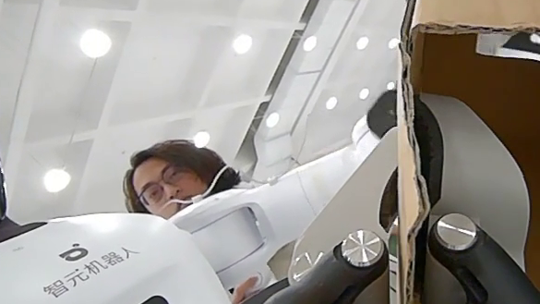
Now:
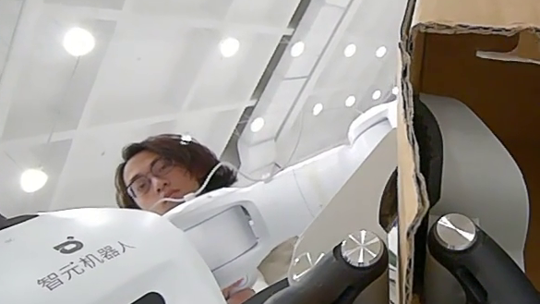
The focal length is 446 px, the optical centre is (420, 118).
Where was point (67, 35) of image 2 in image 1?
[84, 37]
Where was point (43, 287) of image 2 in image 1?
[49, 294]
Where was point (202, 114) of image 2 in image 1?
[218, 110]
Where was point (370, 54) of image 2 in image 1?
[382, 45]
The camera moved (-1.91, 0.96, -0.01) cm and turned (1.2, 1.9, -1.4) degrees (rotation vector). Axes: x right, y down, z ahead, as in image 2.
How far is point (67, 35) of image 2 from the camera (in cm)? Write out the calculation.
Same point in image 1: (84, 37)
Lens distortion: small
Corrected for the turn = (84, 37) rotated by (-1.2, -1.9, 1.4) degrees = (64, 36)
Parallax in x = 64 - 67 = -3 px, too small to triangulate
Depth ≈ 299.9 cm
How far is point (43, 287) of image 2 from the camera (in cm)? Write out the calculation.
Same point in image 1: (49, 294)
Lens distortion: too large to triangulate
Depth ≈ 31.1 cm
